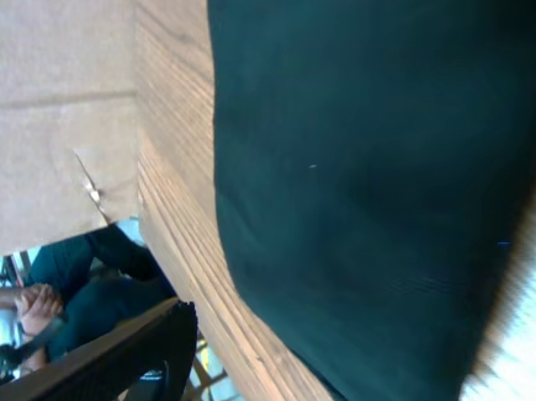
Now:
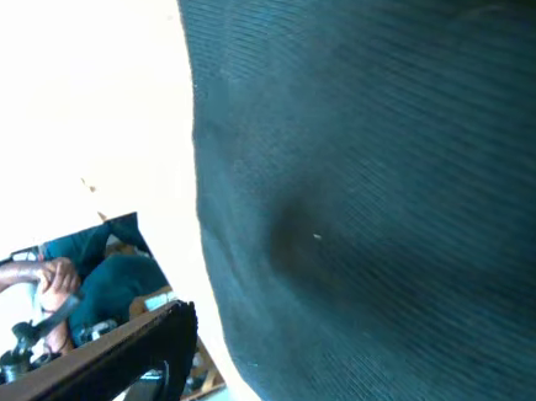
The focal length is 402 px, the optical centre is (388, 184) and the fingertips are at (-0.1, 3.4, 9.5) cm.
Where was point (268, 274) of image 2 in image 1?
[280, 215]
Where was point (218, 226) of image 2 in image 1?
[233, 191]
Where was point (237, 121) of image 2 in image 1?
[251, 105]
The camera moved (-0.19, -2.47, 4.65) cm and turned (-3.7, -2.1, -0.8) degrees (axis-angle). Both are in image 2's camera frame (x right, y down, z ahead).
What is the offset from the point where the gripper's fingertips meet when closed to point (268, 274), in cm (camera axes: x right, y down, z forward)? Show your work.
In image 1: (280, 215)
Lens distortion: small
Corrected for the turn = (280, 215) rotated by (3.7, 2.1, 0.8) degrees = (296, 187)
Shift in y = 187 - 274 = -87 px
Pixels from centre = 187 - 184 = 3 px
Depth = (focal length * move down - pixels from centre * move ahead) / shift = (402 * (-2.47) - 3 * 4.65) / (-87) = (-992.94 - 13.95) / (-87) = -1006.89 / (-87) = 11.6 cm
Right of the camera = (x - centre x) * depth / focal length = (268 - 388) * 11.6 / 402 = -3.5 cm
Down from the camera = (y - centre y) * depth / focal length = (274 - 184) * 11.6 / 402 = 2.6 cm
From the fingertips = (right, down, depth) - fingertips = (-3.5, 2.6, 11.6) - (-0.1, 3.4, 9.5) = (-3.4, -0.8, 2.1) cm
Would closing now pinch that exact spot? no
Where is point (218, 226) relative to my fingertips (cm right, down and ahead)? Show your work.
In image 1: (233, 191)
Lens distortion: small
Corrected for the turn = (233, 191) rotated by (3.7, 2.1, 0.8) degrees = (250, 163)
Shift in y = 163 - 226 = -63 px
Pixels from centre = 163 - 184 = -21 px
Depth = (focal length * move down - pixels from centre * move ahead) / shift = (402 * (-2.47) - (-21) * 4.65) / (-63) = (-992.94 - (-97.65)) / (-63) = -895.29 / (-63) = 14.2 cm
Right of the camera = (x - centre x) * depth / focal length = (218 - 388) * 14.2 / 402 = -6.0 cm
Down from the camera = (y - centre y) * depth / focal length = (226 - 184) * 14.2 / 402 = 1.5 cm
From the fingertips = (right, down, depth) - fingertips = (-6.0, 1.5, 14.2) - (-0.1, 3.4, 9.5) = (-5.9, -1.9, 4.7) cm
Would closing now pinch that exact spot? no
